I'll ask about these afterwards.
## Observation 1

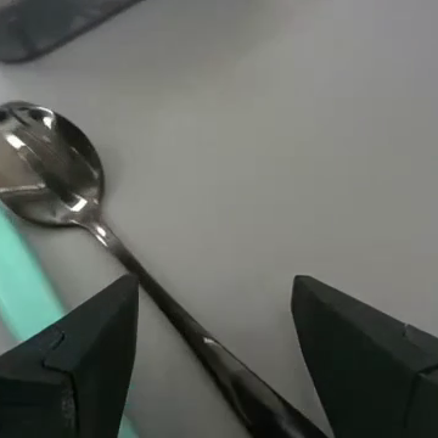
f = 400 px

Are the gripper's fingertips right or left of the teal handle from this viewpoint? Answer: right
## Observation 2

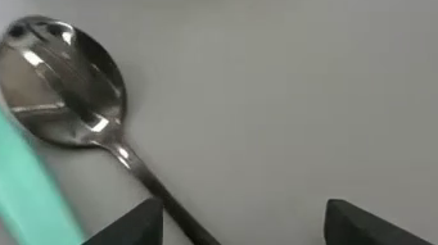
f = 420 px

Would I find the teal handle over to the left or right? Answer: left
